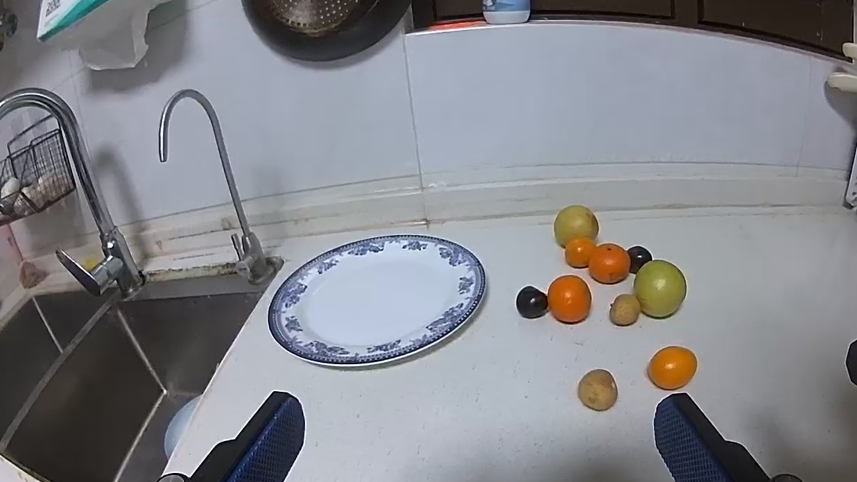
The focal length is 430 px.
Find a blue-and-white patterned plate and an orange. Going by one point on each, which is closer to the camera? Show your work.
Blue-and-white patterned plate: at (378, 299), depth ≈ 40.8 cm
Orange: at (570, 296), depth ≈ 34.5 cm
Depths: 34.5 < 40.8
Closer: orange
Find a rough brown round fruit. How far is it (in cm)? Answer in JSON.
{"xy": [597, 390], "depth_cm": 27.1}
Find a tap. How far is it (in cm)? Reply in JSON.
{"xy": [120, 268], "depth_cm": 47.7}
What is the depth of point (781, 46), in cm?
43.8
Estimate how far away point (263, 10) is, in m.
0.378
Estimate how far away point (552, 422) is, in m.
0.273
